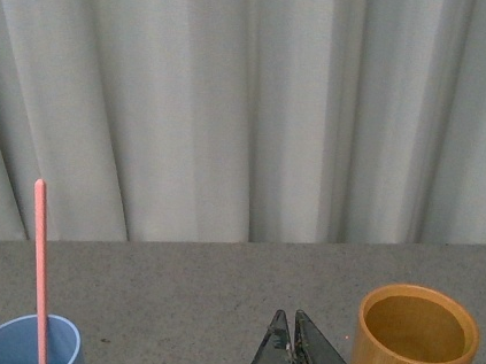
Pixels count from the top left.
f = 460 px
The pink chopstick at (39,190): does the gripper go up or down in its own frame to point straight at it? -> down
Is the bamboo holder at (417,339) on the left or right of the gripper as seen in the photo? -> right
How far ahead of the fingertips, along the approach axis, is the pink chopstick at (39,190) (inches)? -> about 8.6 in
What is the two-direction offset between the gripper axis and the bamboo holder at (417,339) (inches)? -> right 5.2 in; down 7.7 in
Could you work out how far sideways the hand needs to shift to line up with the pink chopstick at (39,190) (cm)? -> left 15.3 cm
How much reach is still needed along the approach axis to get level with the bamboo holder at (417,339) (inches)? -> about 7.5 in
